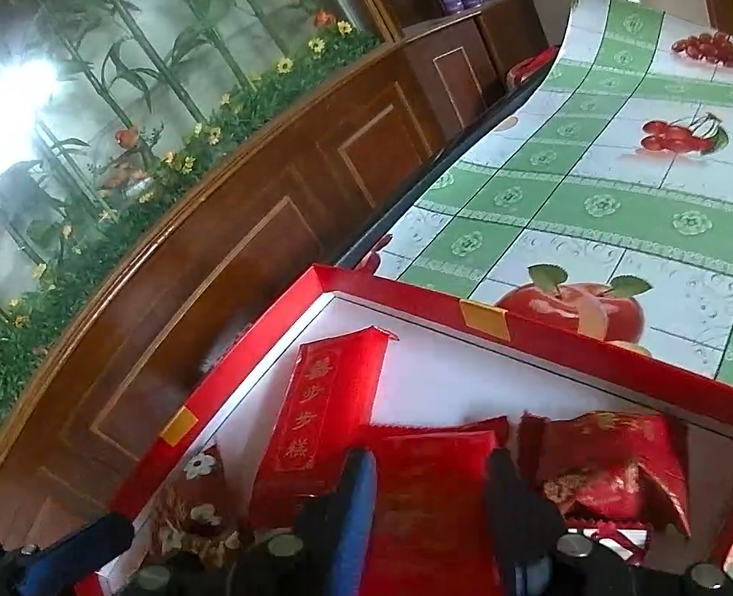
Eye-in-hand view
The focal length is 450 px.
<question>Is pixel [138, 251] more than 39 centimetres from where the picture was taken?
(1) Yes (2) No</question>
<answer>1</answer>
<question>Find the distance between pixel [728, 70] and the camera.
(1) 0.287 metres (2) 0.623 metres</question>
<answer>1</answer>
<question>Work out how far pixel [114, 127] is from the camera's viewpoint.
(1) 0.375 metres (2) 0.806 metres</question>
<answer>2</answer>
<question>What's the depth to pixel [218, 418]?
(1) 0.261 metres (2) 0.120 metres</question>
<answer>1</answer>
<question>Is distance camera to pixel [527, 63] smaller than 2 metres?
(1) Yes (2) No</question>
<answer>1</answer>
